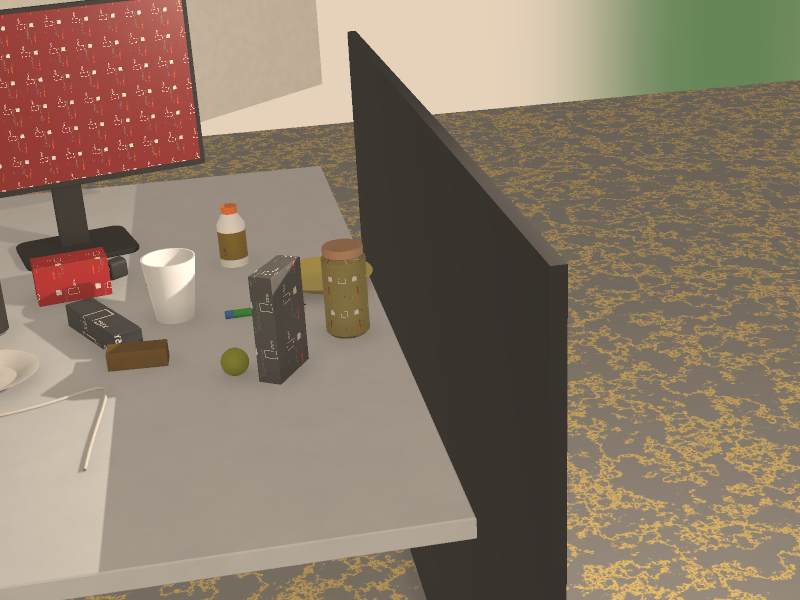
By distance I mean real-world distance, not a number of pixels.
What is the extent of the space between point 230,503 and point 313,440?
0.572ft

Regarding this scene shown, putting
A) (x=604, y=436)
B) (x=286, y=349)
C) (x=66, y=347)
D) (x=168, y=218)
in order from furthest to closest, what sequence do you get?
1. (x=604, y=436)
2. (x=168, y=218)
3. (x=66, y=347)
4. (x=286, y=349)

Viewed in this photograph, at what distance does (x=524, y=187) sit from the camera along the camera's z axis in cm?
520.0

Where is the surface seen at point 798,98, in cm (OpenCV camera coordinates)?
(220.1, -111.3, 645.6)

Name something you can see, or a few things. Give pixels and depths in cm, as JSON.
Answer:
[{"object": "bottle", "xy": [232, 237], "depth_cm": 217.5}]

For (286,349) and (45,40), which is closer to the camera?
(286,349)

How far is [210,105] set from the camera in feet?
21.99

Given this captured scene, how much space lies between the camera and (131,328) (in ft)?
6.08

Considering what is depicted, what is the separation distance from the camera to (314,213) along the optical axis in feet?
8.13

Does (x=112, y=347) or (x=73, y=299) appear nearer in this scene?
(x=112, y=347)

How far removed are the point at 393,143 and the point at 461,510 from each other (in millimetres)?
1007

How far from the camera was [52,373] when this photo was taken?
1.81 metres

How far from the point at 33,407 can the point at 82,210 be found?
71.6 centimetres

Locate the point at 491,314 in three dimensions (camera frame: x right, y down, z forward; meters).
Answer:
(0.123, 0.020, 1.572)

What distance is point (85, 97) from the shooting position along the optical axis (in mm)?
2243

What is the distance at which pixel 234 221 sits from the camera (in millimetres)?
2172

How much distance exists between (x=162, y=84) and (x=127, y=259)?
1.156 feet

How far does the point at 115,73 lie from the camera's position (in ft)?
7.39
